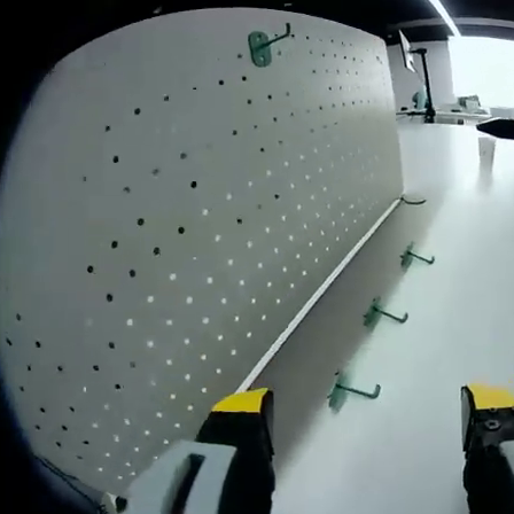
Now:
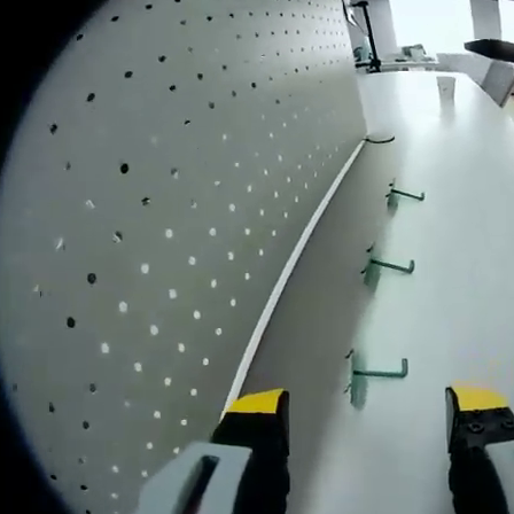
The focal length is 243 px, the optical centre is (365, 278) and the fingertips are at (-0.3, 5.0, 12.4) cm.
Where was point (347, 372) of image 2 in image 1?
[332, 385]
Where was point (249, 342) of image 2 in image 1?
[256, 364]
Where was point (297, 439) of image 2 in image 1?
[280, 439]
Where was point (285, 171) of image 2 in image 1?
[320, 225]
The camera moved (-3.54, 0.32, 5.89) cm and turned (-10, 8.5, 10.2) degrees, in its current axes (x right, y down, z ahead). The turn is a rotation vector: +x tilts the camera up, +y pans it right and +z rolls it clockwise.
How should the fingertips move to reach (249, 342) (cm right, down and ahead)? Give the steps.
Same point in image 1: (256, 364)
Lens distortion: too large to triangulate
Estimated depth ~ 19.3 cm
Right of the camera ~ -10.3 cm
Down from the camera ~ 5.7 cm
From the fingertips = (right, down, depth) - fingertips = (-10.3, 5.7, 19.3) - (-0.3, 5.0, 12.4) = (-10.0, 0.7, 6.9) cm
Would closing now pinch that exact spot? no
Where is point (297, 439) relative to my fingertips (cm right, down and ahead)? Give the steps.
Same point in image 1: (280, 439)
Lens distortion: too large to triangulate
Estimated depth ~ 14.7 cm
Right of the camera ~ -5.0 cm
Down from the camera ~ 12.1 cm
From the fingertips = (right, down, depth) - fingertips = (-5.0, 12.1, 14.7) - (-0.3, 5.0, 12.4) = (-4.7, 7.1, 2.3) cm
Would closing now pinch that exact spot? no
